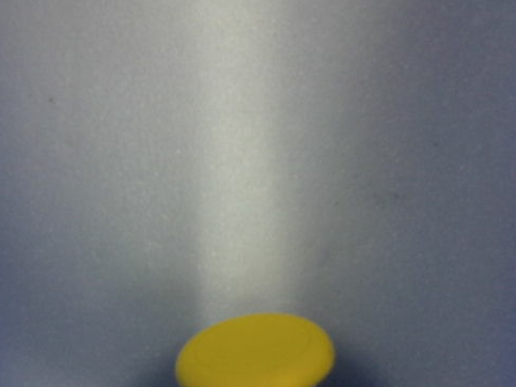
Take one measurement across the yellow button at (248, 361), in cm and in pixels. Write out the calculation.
True size ≈ 4.1 cm
Endpoints: (176, 376), (332, 346)
Size in pixels = sqrt((332 - 176)^2 + (376 - 346)^2) = 159 px
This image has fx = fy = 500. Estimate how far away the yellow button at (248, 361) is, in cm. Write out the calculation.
Distance = focal length * true size / size in pixels = 500 * 4.1 / 159 = 12.9 cm
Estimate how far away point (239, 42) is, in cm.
12.8
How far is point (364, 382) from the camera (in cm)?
15.4
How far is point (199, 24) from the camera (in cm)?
12.7
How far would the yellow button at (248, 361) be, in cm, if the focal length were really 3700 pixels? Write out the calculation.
Distance = focal length * true size / size in pixels = 3700 * 4.1 / 159 = 95.4 cm
